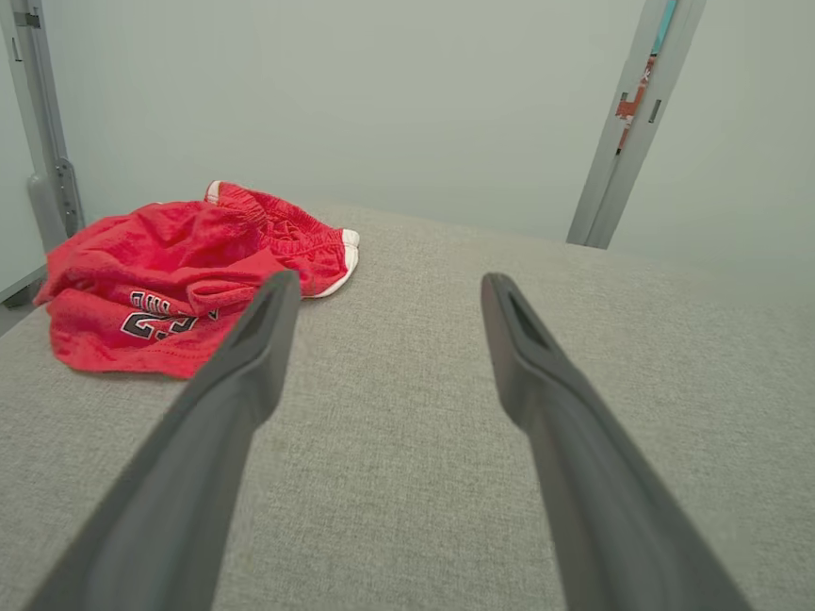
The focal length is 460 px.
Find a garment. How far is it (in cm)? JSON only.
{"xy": [158, 274], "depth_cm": 29.6}
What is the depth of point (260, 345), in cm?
8.3
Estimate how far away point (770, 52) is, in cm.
62.9
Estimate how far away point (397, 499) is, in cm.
21.8
